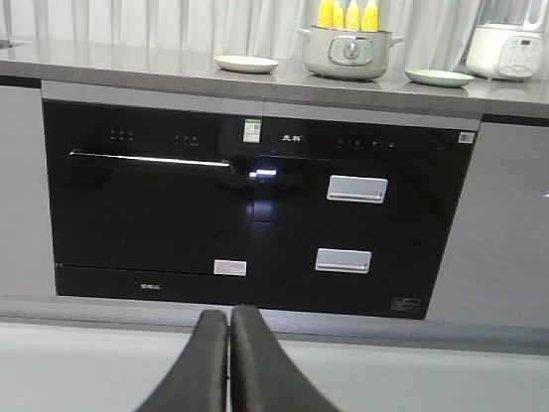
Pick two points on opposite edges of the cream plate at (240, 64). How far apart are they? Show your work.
Physical size ≈ 18.0 cm
Edge pixels: (216, 64), (278, 64)
Size in pixels = 278 - 216 = 62 px
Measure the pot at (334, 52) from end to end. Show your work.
Physical size ≈ 23.5 cm
Edge pixels: (305, 50), (388, 56)
Size in pixels = √((388 - 305)² + (56 - 50)²) = 83 px
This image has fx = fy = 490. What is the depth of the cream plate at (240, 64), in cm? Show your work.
Distance = focal length × physical size / size in pixels = 490 × 18.0 / 62 = 142.3 cm
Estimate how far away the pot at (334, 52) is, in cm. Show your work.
Distance = focal length × physical size / size in pixels = 490 × 23.5 / 83 = 138.7 cm
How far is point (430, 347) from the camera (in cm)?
164.2
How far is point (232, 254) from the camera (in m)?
1.50
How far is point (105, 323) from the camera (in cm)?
161.2
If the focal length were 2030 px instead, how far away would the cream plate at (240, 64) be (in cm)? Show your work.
Distance = focal length × physical size / size in pixels = 2030 × 18.0 / 62 = 589.4 cm
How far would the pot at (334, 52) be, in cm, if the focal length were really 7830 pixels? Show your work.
Distance = focal length × physical size / size in pixels = 7830 × 23.5 / 83 = 2216.9 cm
